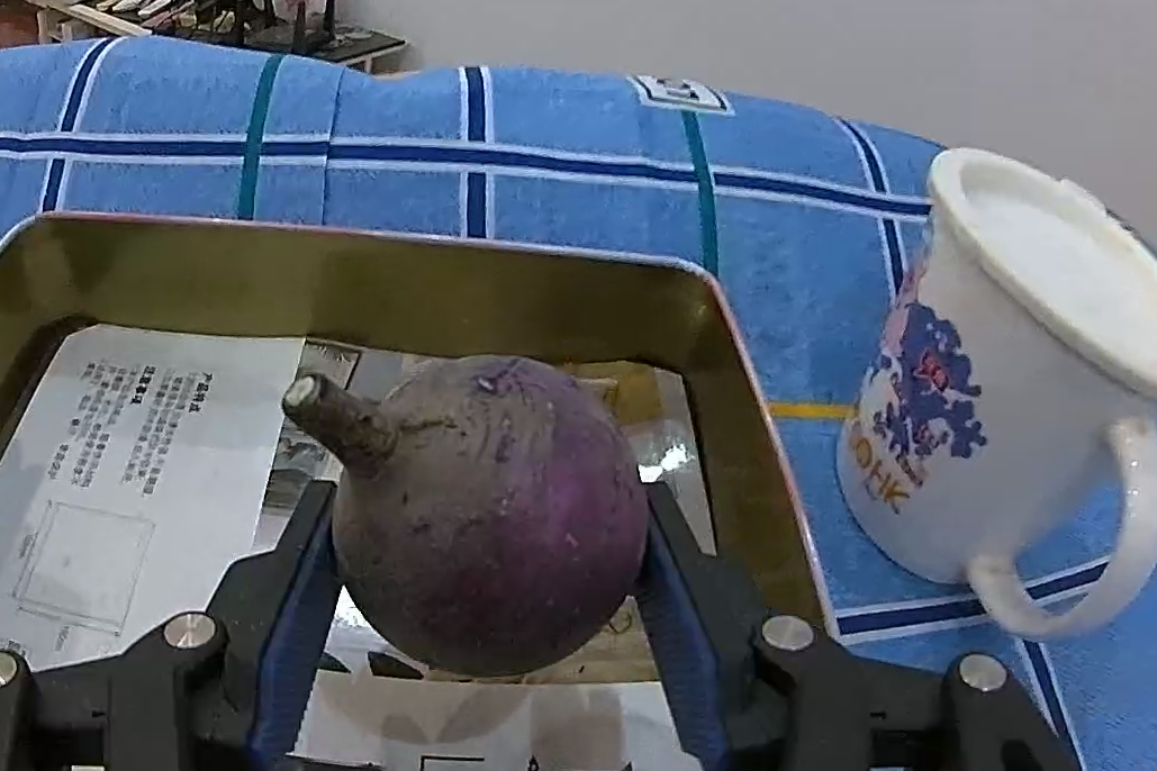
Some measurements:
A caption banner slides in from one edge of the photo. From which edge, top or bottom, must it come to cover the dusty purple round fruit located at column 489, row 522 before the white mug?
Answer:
bottom
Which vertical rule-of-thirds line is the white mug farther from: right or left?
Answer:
left
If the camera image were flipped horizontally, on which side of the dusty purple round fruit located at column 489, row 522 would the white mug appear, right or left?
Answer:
left
